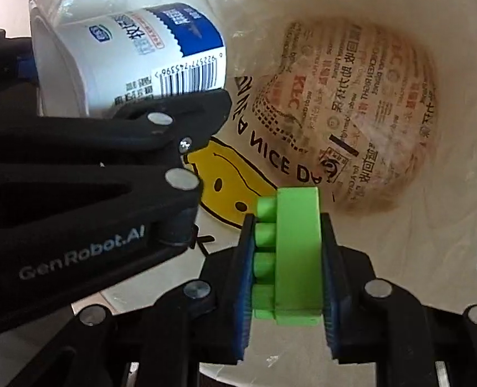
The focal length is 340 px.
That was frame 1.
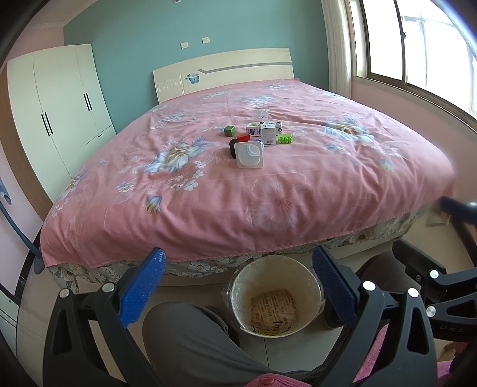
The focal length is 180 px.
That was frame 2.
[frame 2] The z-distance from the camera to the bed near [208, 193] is 0.39 m.
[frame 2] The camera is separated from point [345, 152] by 0.43 m.
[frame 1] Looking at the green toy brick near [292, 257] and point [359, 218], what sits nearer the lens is the green toy brick near [292, 257].
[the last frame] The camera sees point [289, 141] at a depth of 0.52 m.
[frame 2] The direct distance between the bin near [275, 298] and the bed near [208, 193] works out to 0.55 m.
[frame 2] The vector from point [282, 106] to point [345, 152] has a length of 0.57 m.
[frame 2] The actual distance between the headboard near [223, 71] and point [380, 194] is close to 2.27 m.
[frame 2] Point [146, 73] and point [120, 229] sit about 2.47 m from each other.
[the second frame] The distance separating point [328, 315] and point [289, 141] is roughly 0.66 m.
